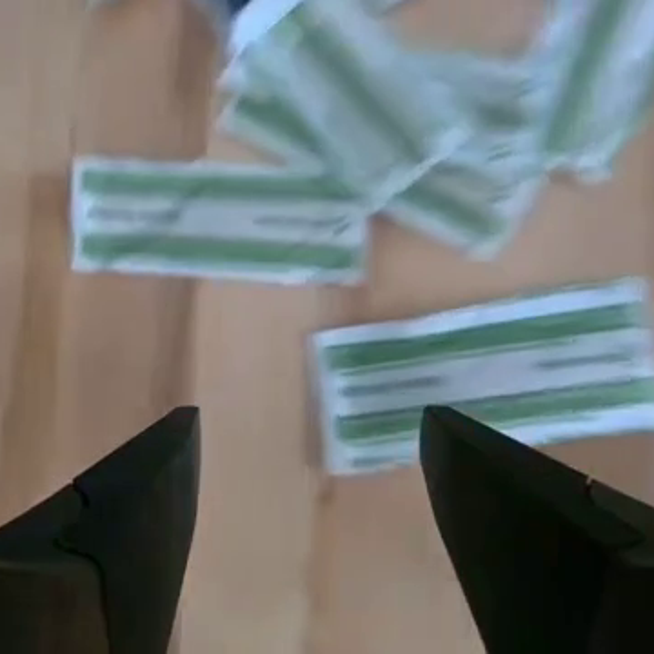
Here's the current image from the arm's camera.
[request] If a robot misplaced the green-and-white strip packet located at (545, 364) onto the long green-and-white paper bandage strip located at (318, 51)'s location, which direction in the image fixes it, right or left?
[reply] right
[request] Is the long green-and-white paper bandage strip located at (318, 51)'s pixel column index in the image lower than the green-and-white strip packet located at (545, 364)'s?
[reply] yes
